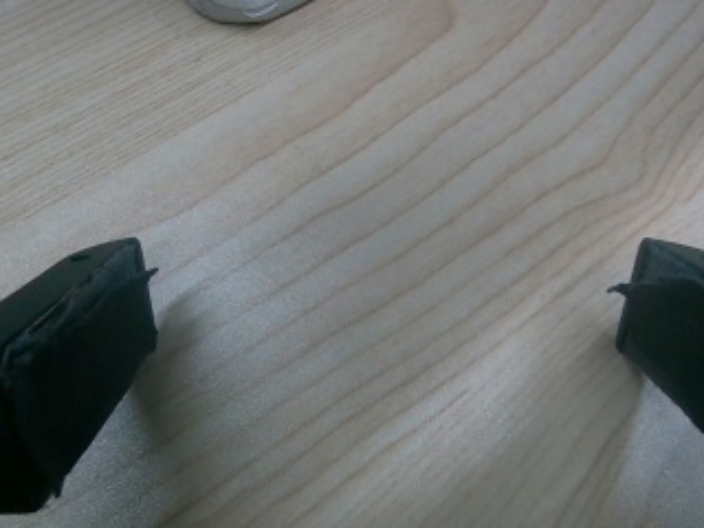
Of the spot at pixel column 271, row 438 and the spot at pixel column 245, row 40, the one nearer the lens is the spot at pixel column 271, row 438.
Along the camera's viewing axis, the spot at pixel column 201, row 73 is 14.1cm out.
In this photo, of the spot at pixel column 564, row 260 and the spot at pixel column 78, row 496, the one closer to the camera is the spot at pixel column 78, row 496.
